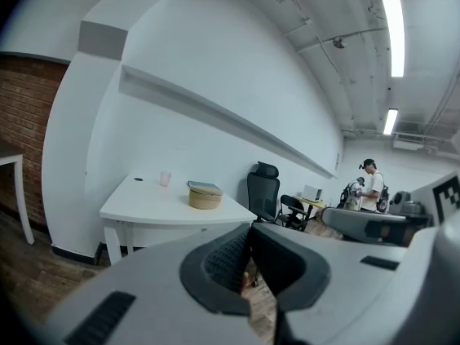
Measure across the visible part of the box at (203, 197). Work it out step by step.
Physical size ≈ 18.4 cm
Edges: (189, 196), (220, 199)
Apparent size = √((220 − 189)² + (199 − 196)²) = 31 px
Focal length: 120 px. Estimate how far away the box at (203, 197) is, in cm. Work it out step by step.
Distance = focal length × physical size / apparent size = 120 × 18.4 / 31 = 71.2 cm
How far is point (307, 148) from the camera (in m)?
2.074
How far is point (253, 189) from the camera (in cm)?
135.1
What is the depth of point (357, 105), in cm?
256.2
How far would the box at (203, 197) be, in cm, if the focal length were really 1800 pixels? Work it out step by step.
Distance = focal length × physical size / apparent size = 1800 × 18.4 / 31 = 1068.4 cm
